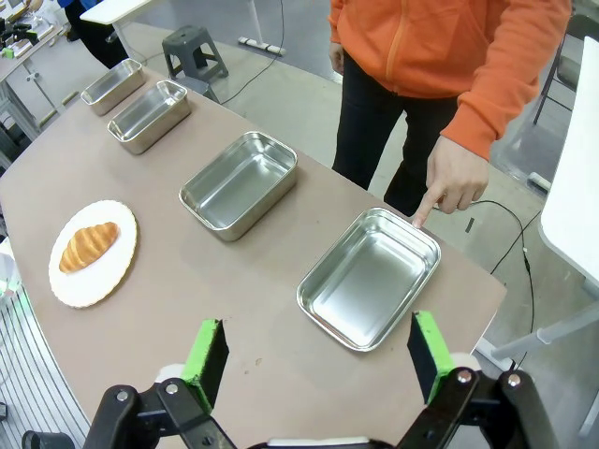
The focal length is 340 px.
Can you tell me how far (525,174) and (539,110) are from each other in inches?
21.87

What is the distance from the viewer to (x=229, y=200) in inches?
22.77

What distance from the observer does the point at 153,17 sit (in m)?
3.11

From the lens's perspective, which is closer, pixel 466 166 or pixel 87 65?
pixel 466 166

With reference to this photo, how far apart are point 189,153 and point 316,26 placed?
2.30m

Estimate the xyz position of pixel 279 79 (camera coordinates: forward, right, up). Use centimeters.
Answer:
(219.6, -14.5, 105.6)

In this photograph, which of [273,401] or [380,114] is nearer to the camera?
[273,401]

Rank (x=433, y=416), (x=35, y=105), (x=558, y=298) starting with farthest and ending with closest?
(x=35, y=105) → (x=558, y=298) → (x=433, y=416)

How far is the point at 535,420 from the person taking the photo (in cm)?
6.6

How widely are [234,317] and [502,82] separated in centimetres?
50.8

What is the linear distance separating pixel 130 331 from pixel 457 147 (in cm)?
56.2

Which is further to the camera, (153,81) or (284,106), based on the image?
(284,106)

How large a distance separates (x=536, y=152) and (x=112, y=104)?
2106 millimetres

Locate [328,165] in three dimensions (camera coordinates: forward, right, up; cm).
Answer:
(177.3, 15.3, 35.3)

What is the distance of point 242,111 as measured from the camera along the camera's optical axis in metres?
2.08

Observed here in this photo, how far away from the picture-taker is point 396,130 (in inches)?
73.03

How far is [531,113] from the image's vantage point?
178.9 centimetres

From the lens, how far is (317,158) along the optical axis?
1.81 meters

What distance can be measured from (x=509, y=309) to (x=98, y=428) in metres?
1.56

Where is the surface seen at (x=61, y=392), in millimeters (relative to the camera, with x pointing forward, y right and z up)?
(547, -523, -353)

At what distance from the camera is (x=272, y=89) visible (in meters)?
2.16

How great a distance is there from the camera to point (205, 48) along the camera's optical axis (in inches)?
96.51

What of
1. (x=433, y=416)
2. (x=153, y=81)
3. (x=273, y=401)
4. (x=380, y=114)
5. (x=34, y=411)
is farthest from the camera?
(x=380, y=114)
